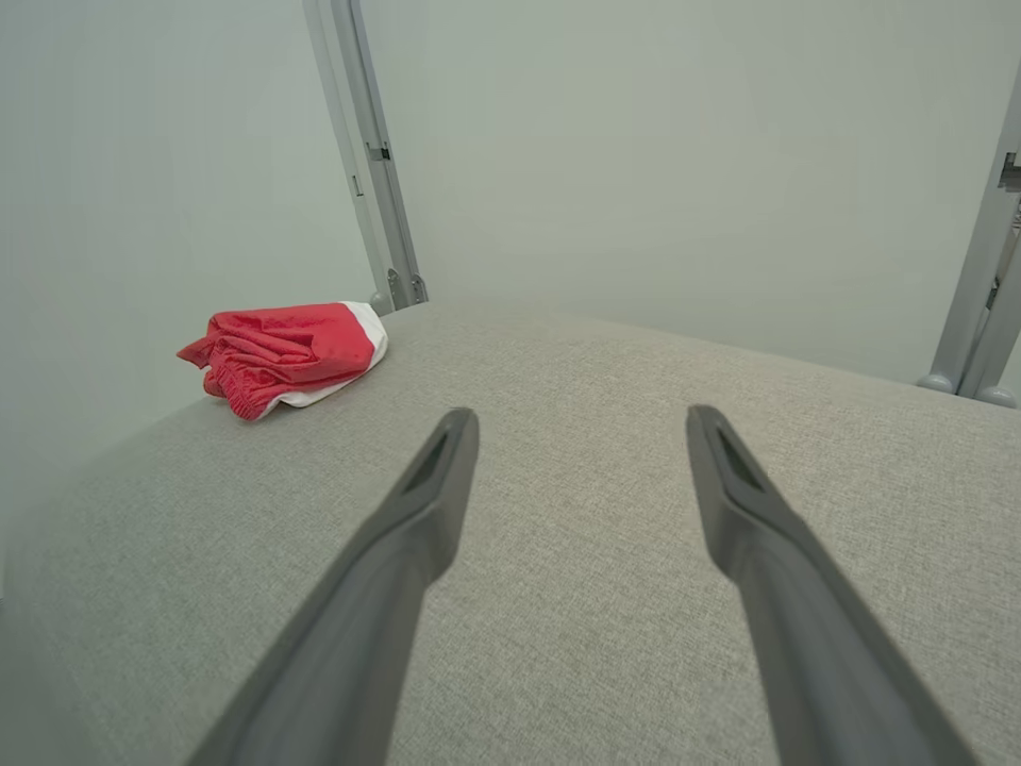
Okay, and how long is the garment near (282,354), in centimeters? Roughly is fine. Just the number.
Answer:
16
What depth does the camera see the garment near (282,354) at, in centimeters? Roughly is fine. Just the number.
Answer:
45
